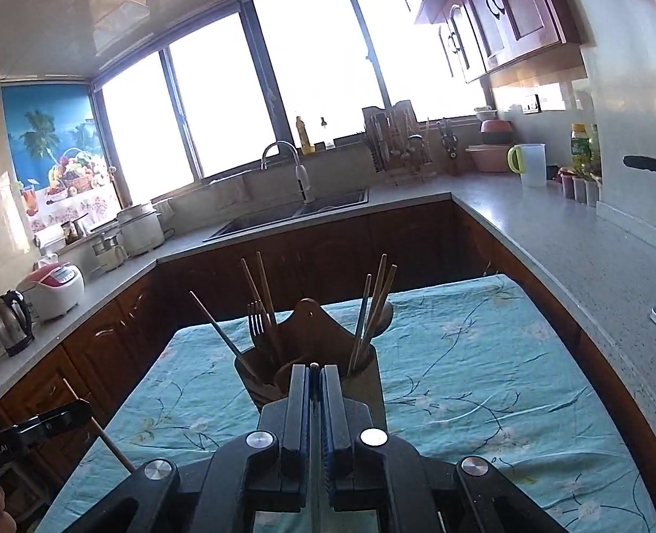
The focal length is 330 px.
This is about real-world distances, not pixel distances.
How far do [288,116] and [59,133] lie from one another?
1588 millimetres

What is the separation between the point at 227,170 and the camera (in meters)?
2.050

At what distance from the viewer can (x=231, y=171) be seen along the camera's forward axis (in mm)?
2035

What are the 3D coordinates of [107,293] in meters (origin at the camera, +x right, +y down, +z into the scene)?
(-0.946, 0.101, 1.194)

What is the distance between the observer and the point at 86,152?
1.809 meters

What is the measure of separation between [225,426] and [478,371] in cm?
37.4

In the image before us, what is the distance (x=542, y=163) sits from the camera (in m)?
1.011

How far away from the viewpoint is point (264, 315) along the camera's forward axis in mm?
379

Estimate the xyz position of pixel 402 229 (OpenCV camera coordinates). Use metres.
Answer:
(0.306, -0.154, 1.325)

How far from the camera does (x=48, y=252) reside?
4.341 feet

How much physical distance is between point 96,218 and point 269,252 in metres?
1.442

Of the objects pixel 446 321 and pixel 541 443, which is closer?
pixel 541 443

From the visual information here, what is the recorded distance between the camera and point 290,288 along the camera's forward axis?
4.906ft

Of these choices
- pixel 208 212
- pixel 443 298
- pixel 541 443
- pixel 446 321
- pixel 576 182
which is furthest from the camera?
pixel 208 212

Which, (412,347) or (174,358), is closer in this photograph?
(412,347)

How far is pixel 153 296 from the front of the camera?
4.819 ft

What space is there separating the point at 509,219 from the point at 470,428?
0.646 metres

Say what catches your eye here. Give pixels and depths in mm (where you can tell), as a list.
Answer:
- sink (298, 211)
- wooden chopstick (111, 444)
- fork (255, 320): 380 mm
- holder (320, 345): 338 mm
